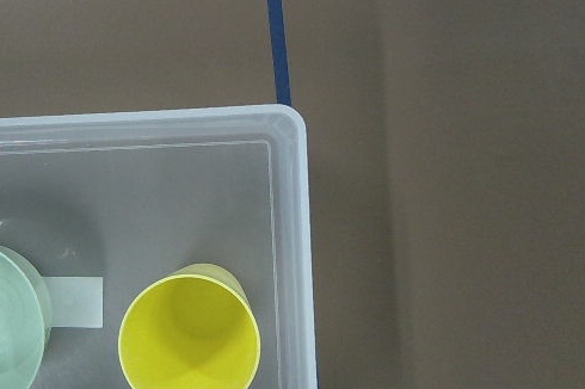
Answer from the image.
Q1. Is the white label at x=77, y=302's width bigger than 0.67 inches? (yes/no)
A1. Yes.

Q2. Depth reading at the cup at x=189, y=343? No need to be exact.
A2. Approx. 14 inches.

